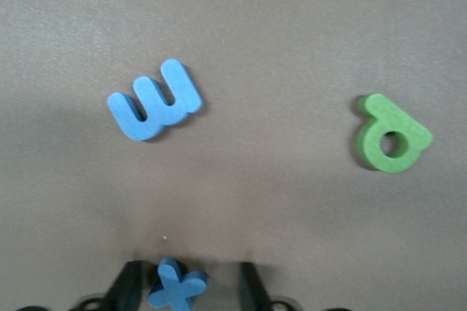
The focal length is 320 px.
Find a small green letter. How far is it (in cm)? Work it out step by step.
Pixel: (388, 119)
Edge pixels: (364, 161), (403, 111)
Size in pixels = sqrt((403 - 364)^2 + (161 - 111)^2) = 63 px
Real size ≈ 2.4 cm
Depth = focal length * real size / size in pixels = 320 * 2.4 / 63 = 12.2 cm
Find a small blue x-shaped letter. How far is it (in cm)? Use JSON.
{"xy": [176, 290], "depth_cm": 14.6}
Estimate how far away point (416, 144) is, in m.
0.127
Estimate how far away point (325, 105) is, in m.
0.134
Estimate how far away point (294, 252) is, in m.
0.147
